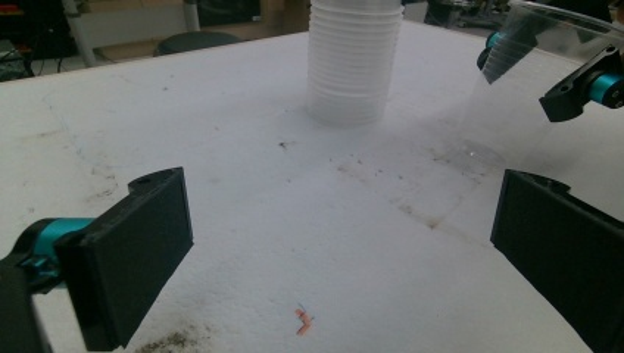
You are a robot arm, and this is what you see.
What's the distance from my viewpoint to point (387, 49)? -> roughly 24.0 centimeters
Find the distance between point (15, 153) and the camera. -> roughly 21.4 centimeters
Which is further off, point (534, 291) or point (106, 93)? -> point (106, 93)
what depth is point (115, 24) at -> roughly 153.1 centimeters
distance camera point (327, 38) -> roughly 23.3 centimeters
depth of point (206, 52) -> roughly 41.3 centimeters
